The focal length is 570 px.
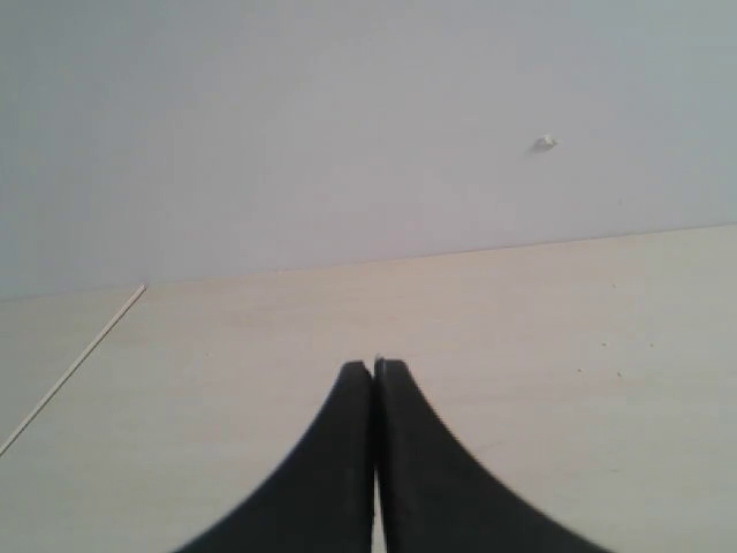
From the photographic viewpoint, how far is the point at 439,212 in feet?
2.111

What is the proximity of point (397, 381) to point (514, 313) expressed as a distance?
1.481 ft

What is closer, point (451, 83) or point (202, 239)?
point (451, 83)

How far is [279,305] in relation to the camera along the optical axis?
2.037ft

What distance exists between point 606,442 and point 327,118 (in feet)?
1.310

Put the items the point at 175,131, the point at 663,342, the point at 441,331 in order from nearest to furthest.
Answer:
the point at 663,342 < the point at 441,331 < the point at 175,131

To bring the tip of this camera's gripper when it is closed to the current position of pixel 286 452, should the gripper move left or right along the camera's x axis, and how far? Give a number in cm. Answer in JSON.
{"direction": "left", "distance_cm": 6.0}

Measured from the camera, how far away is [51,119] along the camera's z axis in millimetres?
618

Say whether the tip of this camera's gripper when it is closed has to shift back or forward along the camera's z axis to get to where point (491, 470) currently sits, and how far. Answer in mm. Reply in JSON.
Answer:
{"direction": "forward", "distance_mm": 249}

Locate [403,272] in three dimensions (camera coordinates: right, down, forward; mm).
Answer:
(43, 25, 652)

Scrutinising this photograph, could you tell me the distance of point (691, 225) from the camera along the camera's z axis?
0.633 meters

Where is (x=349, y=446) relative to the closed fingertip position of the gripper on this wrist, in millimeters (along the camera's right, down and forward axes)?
(-4, -3, -37)

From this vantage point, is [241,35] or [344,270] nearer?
[241,35]

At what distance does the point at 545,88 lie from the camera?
56.9 centimetres

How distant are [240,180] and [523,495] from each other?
44.0 centimetres

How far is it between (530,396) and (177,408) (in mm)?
287

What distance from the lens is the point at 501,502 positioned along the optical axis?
0.223 feet

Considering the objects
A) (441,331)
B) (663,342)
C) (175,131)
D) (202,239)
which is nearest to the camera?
(663,342)

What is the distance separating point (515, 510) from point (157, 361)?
542 millimetres

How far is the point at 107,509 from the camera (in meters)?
0.388

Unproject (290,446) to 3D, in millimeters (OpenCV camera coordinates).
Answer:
(-55, 143, 417)

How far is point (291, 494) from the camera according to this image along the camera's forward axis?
71 mm

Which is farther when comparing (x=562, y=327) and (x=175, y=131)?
(x=175, y=131)

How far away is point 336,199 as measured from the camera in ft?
2.111

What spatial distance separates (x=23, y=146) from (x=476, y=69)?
49.9 centimetres

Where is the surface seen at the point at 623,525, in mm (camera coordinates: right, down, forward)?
(143, 153, 318)

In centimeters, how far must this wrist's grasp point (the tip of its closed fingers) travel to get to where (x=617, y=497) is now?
28.4
